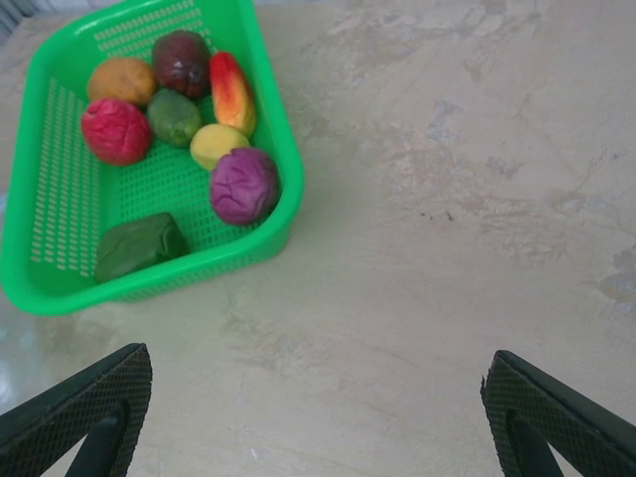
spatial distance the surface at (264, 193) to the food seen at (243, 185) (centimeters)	2
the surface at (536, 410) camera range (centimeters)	8
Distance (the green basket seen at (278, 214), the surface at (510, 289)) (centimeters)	20
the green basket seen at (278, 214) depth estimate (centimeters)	30
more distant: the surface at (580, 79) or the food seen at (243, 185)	surface at (580, 79)
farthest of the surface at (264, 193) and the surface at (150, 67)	surface at (150, 67)
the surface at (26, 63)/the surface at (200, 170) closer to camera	surface at (200, 170)
